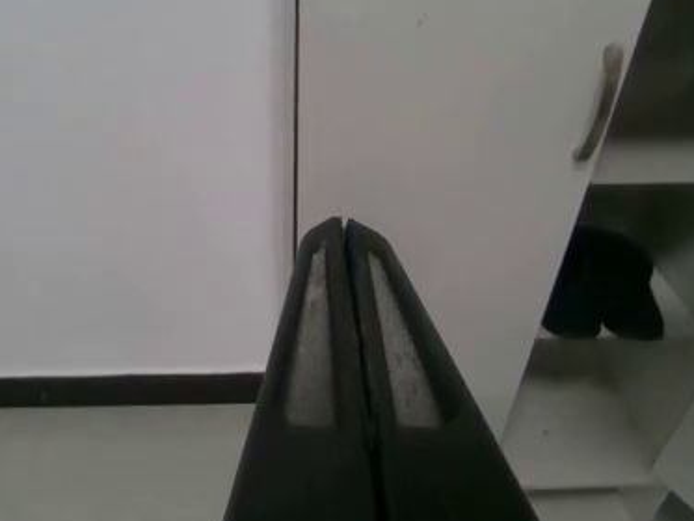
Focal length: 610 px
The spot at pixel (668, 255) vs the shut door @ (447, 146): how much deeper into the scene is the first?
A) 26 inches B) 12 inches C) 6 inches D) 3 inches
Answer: B)
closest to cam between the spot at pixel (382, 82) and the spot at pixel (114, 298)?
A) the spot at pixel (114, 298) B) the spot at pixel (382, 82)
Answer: B)
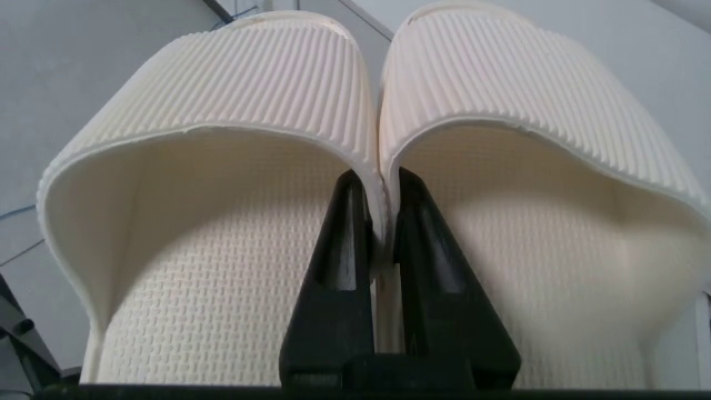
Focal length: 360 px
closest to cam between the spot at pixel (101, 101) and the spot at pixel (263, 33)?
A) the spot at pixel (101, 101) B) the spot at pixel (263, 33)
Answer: B)
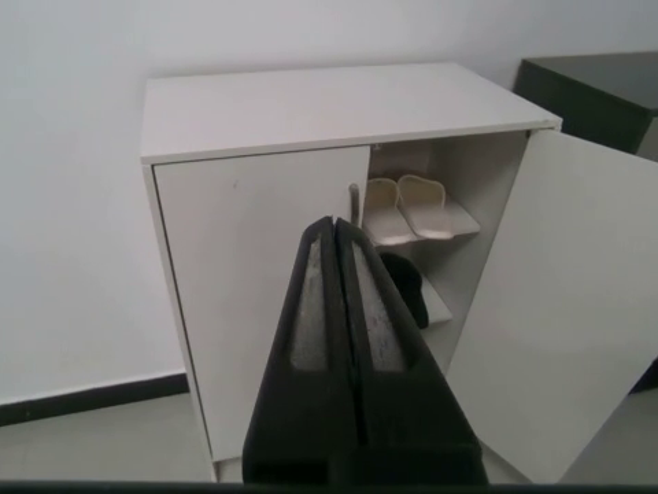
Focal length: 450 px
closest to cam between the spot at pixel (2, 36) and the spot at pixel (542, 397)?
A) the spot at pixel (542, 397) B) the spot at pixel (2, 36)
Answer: B)
